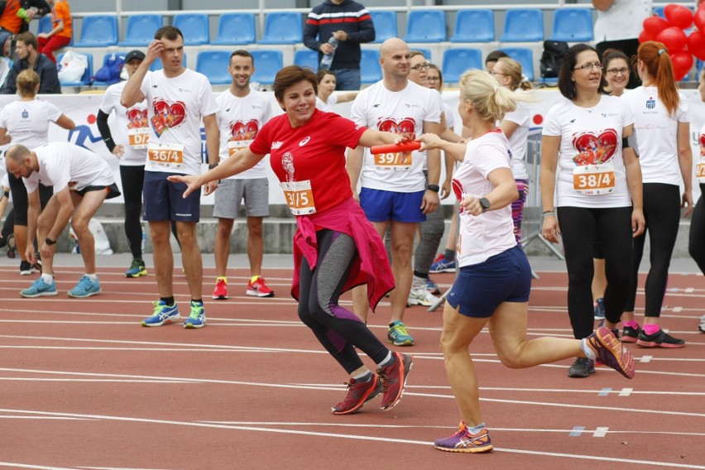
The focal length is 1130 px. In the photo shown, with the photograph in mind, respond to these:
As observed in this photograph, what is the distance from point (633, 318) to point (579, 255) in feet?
4.67

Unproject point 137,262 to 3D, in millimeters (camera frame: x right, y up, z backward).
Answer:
(-2273, -293, -12000)

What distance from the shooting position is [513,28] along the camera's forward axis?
55.1ft

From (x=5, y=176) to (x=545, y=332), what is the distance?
6.49 metres

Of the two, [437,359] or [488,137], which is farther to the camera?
[437,359]

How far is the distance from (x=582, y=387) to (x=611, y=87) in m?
2.54

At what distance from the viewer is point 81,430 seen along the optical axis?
5848mm

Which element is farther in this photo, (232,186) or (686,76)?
(686,76)

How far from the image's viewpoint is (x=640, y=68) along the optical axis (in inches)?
316

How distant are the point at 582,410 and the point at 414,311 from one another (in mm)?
3673

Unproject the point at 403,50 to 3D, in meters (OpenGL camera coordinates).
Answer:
(0.36, 1.31, -8.02)

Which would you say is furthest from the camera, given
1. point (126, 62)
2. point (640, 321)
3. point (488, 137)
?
point (126, 62)

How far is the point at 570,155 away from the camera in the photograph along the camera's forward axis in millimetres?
7129

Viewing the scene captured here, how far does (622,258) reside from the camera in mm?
7109

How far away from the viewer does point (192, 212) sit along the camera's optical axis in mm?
8812

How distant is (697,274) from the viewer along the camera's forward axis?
11.6m

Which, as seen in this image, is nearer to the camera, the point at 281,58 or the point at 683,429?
the point at 683,429

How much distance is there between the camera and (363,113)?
8.29 m

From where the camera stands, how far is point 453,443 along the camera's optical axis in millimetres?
5301

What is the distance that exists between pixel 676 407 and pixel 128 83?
4805 mm

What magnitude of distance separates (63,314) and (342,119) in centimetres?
463

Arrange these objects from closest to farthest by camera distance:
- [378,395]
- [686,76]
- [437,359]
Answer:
[378,395]
[437,359]
[686,76]

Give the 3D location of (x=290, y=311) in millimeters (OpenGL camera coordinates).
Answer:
(-534, -663, -9820)
